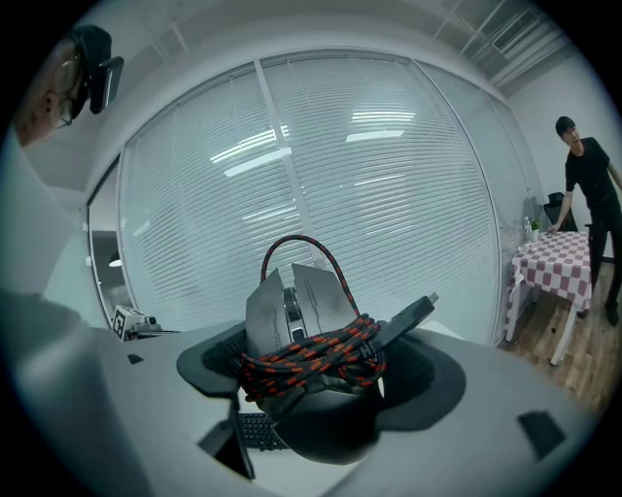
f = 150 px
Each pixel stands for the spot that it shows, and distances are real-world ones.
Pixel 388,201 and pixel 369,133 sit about 13.0 inches from each other.
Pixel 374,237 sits 21.8 inches from the camera.
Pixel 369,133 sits 21.2 inches from the camera.
